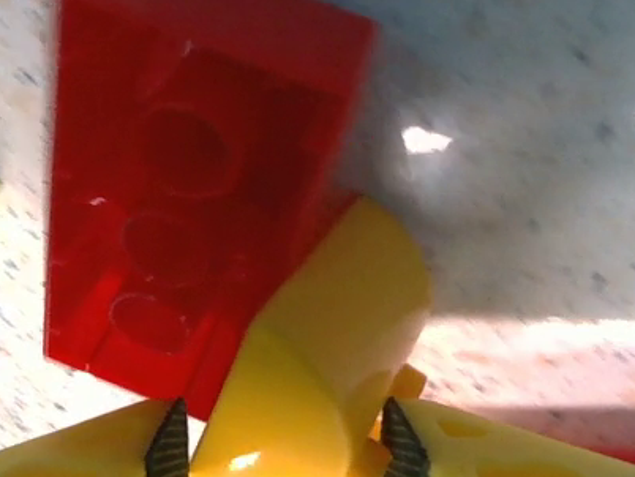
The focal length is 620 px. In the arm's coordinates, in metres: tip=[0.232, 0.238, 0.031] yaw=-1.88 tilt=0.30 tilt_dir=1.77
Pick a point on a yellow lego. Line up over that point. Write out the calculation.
Yellow lego: pixel (285, 461)
Spot straight below the gripper: (284, 428)
Gap right in the picture ≈ 0.002 m
Gap up in the picture ≈ 0.006 m (measured parallel to the ground, though from here the point appears below the landing spot)
Picture right, in the arm's axes = (cos(yaw), sin(yaw)) = (cos(-1.88), sin(-1.88)) = (-0.304, -0.953)
Picture up, in the arm's axes = (-sin(yaw), cos(yaw)) = (0.953, -0.304)
Move = gap right * picture right + gap up * picture up = 0.002 * (-0.304, -0.953) + 0.006 * (0.953, -0.304) = (0.005, -0.004) m
New position = tip + move = (0.232, 0.238) + (0.005, -0.004) = (0.237, 0.234) m
Distance to move = sqrt(0.005^2 + (-0.004)^2) = 0.006 m
Already lined up (within 0.02 m)? 0.006 < 0.02, so yes
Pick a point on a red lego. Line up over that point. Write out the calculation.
Red lego: pixel (207, 81)
Spot straight below the gripper: (284, 428)
Gap right in the picture ≈ -0.007 m
Gap up in the picture ≈ 0.055 m
Picture right, in the arm's axes = (cos(yaw), sin(yaw)) = (cos(-1.88), sin(-1.88)) = (-0.304, -0.953)
Picture up, in the arm's axes = (-sin(yaw), cos(yaw)) = (0.953, -0.304)
Move = gap right * picture right + gap up * picture up = -0.007 * (-0.304, -0.953) + 0.055 * (0.953, -0.304) = (0.055, -0.010) m
New position = tip + move = (0.232, 0.238) + (0.055, -0.010) = (0.287, 0.228) m
Distance to move = sqrt(0.055^2 + (-0.010)^2) = 0.056 m
Already lined up (within 0.02 m)? 0.056 >= 0.02, so no
